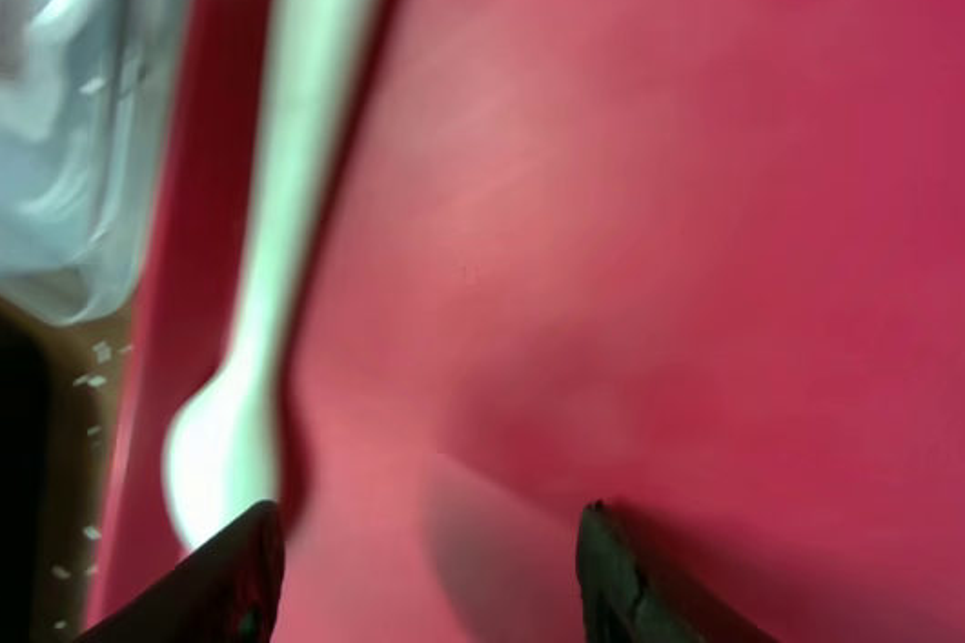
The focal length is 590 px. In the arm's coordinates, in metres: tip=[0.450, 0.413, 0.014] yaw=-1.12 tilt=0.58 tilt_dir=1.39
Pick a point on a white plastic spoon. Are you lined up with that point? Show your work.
White plastic spoon: at (221, 461)
Where the gripper would land: (480, 488)
Offset right in the picture ≈ -0.063 m
Offset up in the picture ≈ -0.003 m
Picture right, in the arm's axes = (cos(yaw), sin(yaw)) = (cos(-1.12), sin(-1.12)) = (0.436, -0.900)
Picture up, in the arm's axes = (-sin(yaw), cos(yaw)) = (0.900, 0.436)
Move = offset right * picture right + offset up * picture up = -0.063 * (0.436, -0.900) + (-0.003) * (0.900, 0.436) = (-0.030, 0.055) m
New position = tip + move = (0.450, 0.413) + (-0.030, 0.055) = (0.420, 0.468) m
Length of the move = sqrt((-0.030)^2 + 0.055^2) = 0.063 m
Lined up (within 0.02 m)? 0.063 >= 0.02, so no
